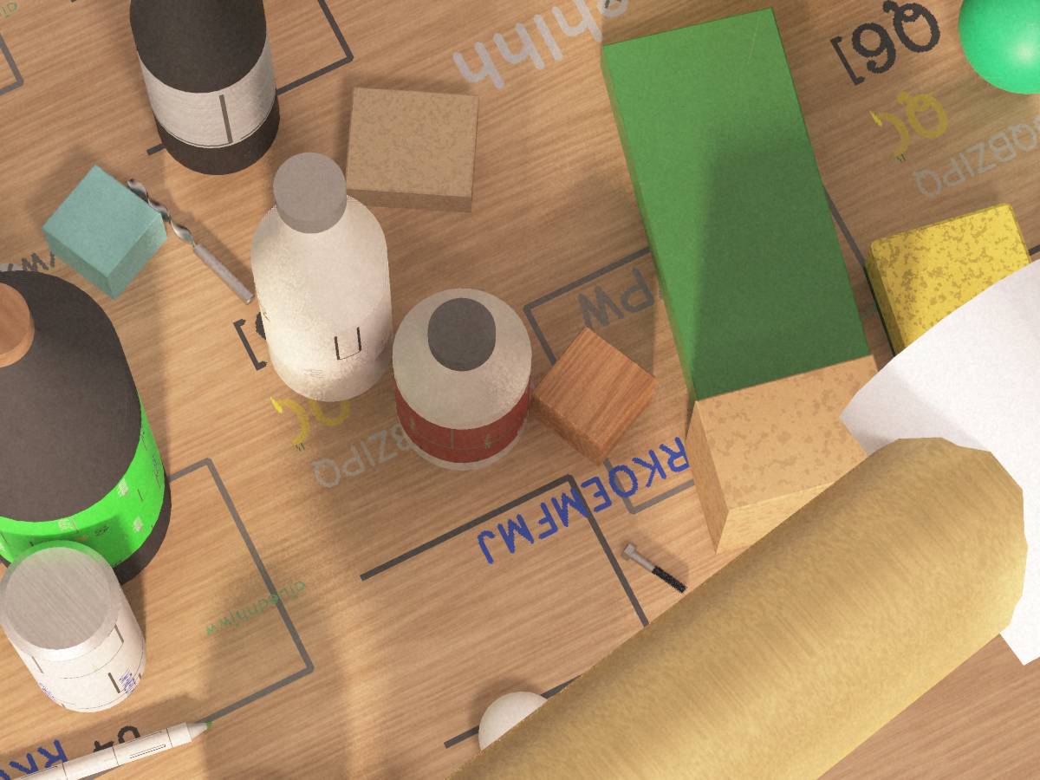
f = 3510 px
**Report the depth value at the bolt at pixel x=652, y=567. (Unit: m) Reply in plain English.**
In camera coordinates, the bolt at pixel x=652, y=567 has a depth of 1.6 m.

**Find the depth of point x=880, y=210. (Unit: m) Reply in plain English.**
In this image, the depth of point x=880, y=210 is roughly 1.7 m.

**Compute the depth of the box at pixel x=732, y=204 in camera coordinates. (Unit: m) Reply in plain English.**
Measured from the camera, the box at pixel x=732, y=204 is 1.7 m away.

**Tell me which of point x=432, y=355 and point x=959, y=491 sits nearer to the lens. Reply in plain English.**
Between point x=432, y=355 and point x=959, y=491, the one that comes first in depth is point x=959, y=491.

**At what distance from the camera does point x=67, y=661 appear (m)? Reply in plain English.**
The range from the camera to point x=67, y=661 is 1.5 m.

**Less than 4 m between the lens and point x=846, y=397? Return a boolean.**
True

